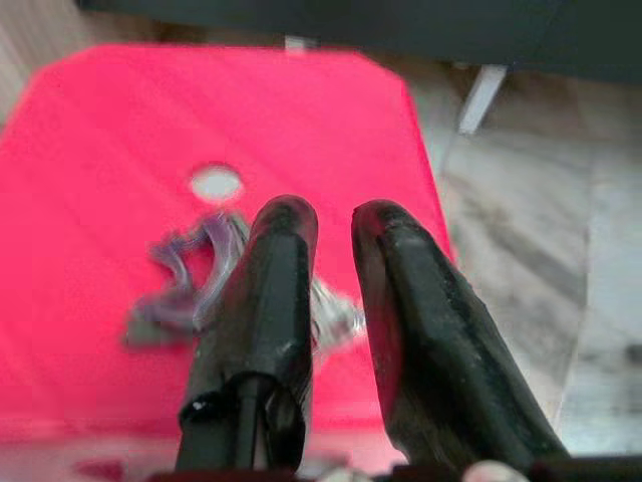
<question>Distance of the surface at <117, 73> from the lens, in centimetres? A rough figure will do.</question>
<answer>Its depth is about 30 centimetres.</answer>
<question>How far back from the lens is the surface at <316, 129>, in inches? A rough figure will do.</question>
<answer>Roughly 11 inches.</answer>
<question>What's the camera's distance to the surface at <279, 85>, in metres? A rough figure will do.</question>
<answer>About 0.30 metres from the camera.</answer>
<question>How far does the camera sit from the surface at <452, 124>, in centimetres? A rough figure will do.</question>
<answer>96 centimetres or so.</answer>
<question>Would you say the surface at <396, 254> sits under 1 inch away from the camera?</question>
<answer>No</answer>
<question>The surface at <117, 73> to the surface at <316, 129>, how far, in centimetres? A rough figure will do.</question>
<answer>Roughly 15 centimetres.</answer>
